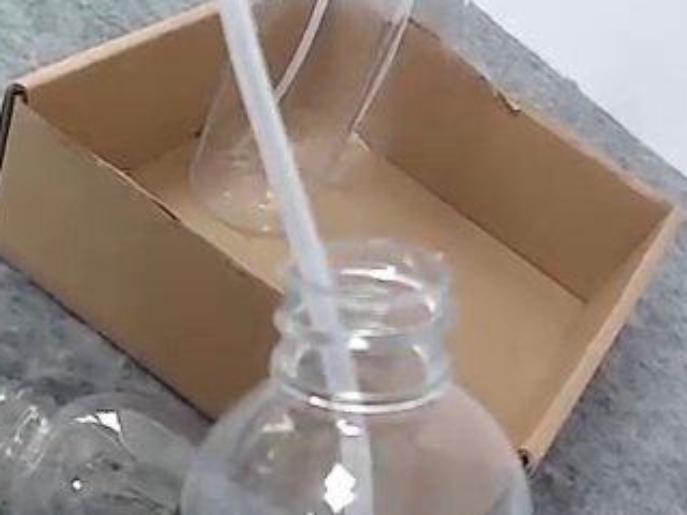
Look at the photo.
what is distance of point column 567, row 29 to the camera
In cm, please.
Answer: 48.7 cm
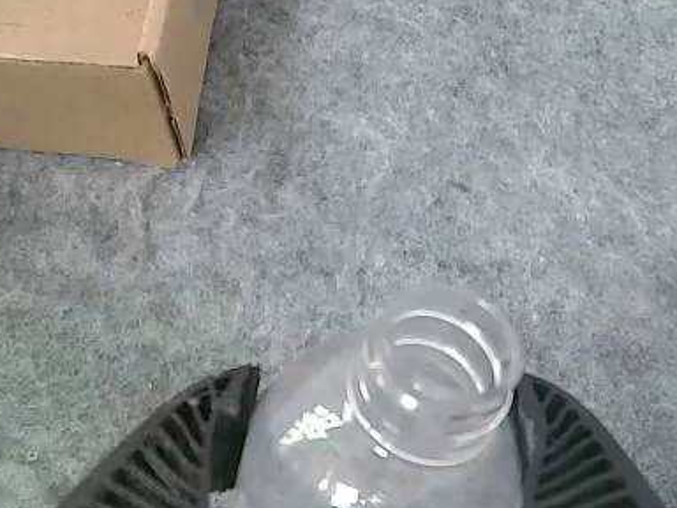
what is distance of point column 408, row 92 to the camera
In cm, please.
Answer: 23.3 cm
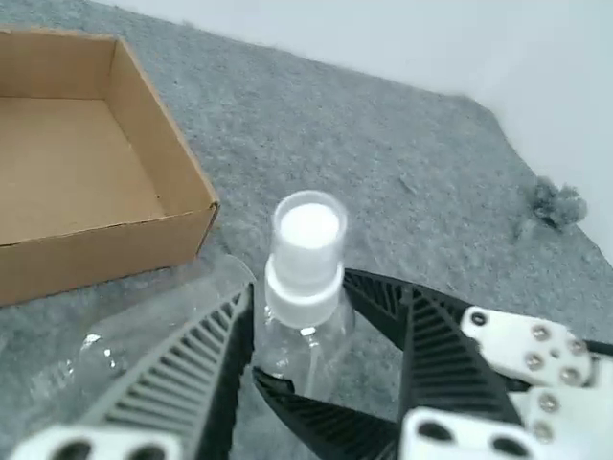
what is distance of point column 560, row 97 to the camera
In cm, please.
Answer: 65.4 cm
